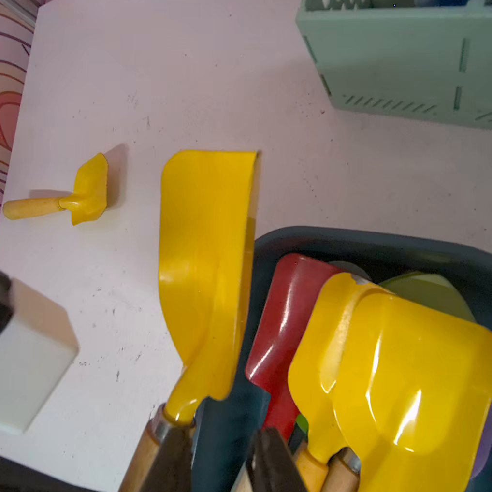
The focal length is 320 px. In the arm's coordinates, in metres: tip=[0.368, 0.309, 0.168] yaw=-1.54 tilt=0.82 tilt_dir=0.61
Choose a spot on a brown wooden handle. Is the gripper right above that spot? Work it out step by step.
Brown wooden handle: at (342, 481)
Where the gripper would land: (323, 392)
Offset right in the picture: about 0.005 m
Offset up in the picture: about -0.046 m
Picture right, in the arm's axes = (cos(yaw), sin(yaw)) = (cos(-1.54), sin(-1.54)) = (0.031, -1.000)
Picture up, in the arm's axes = (-sin(yaw), cos(yaw)) = (1.000, 0.031)
Move = offset right * picture right + offset up * picture up = 0.005 * (0.031, -1.000) + (-0.046) * (1.000, 0.031) = (-0.046, -0.006) m
Goal = tip + move = (0.368, 0.309) + (-0.046, -0.006) = (0.322, 0.303) m
Distance to move = sqrt((-0.046)^2 + (-0.006)^2) = 0.046 m
Lined up (within 0.02 m)? 0.046 >= 0.02, so no
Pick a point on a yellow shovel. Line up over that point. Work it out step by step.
Yellow shovel: at (87, 203)
Where the gripper would land: (323, 392)
Offset right in the picture: about -0.278 m
Offset up in the picture: about 0.168 m
Picture right, in the arm's axes = (cos(yaw), sin(yaw)) = (cos(-1.54), sin(-1.54)) = (0.031, -1.000)
Picture up, in the arm's axes = (-sin(yaw), cos(yaw)) = (1.000, 0.031)
Move = offset right * picture right + offset up * picture up = -0.278 * (0.031, -1.000) + 0.168 * (1.000, 0.031) = (0.159, 0.283) m
Goal = tip + move = (0.368, 0.309) + (0.159, 0.283) = (0.527, 0.592) m
Distance to move = sqrt(0.159^2 + 0.283^2) = 0.325 m
Lined up before moving (within 0.02 m)? 0.325 >= 0.02, so no
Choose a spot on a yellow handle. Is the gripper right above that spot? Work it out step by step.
Yellow handle: at (33, 207)
Where the gripper would land: (323, 392)
Offset right in the picture: about -0.382 m
Offset up in the picture: about 0.179 m
Picture right, in the arm's axes = (cos(yaw), sin(yaw)) = (cos(-1.54), sin(-1.54)) = (0.031, -1.000)
Picture up, in the arm's axes = (-sin(yaw), cos(yaw)) = (1.000, 0.031)
Move = offset right * picture right + offset up * picture up = -0.382 * (0.031, -1.000) + 0.179 * (1.000, 0.031) = (0.167, 0.388) m
Goal = tip + move = (0.368, 0.309) + (0.167, 0.388) = (0.535, 0.697) m
Distance to move = sqrt(0.167^2 + 0.388^2) = 0.422 m
Lined up (within 0.02 m)? 0.422 >= 0.02, so no
